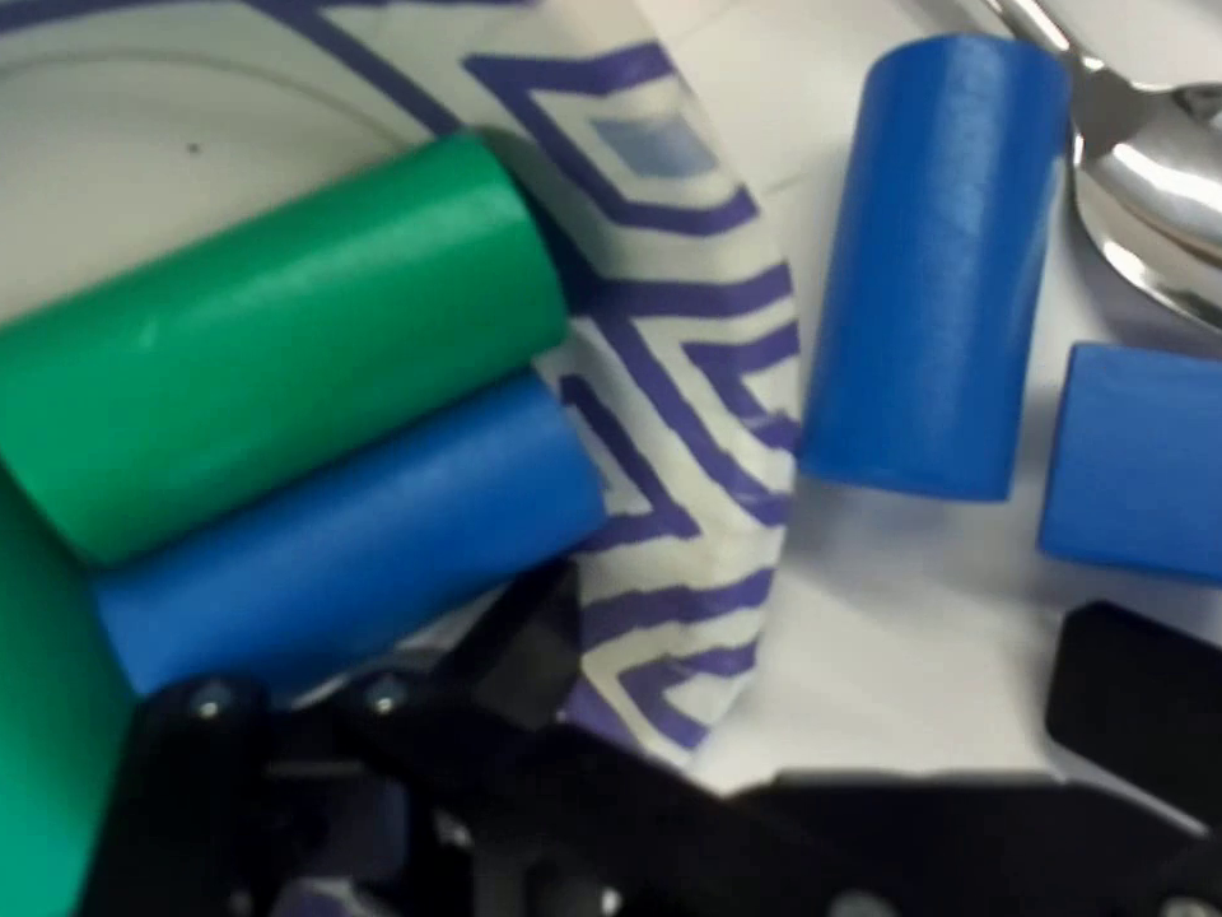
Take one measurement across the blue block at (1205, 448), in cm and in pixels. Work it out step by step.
Physical size ≈ 3.0 cm
Edge pixels: (1183, 580), (1220, 362)
Size in the image = √((1220 − 1183)² + (580 − 362)²) = 221 px
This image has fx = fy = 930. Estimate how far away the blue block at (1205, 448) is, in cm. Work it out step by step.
Distance from the camera = focal length × physical size ÷ size in the image = 930 × 3.0 ÷ 221 = 12.6 cm
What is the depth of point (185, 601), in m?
0.12
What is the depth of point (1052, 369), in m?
0.15
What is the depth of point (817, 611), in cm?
15.1
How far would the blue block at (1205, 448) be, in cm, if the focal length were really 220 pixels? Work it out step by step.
Distance from the camera = focal length × physical size ÷ size in the image = 220 × 3.0 ÷ 221 = 3.0 cm
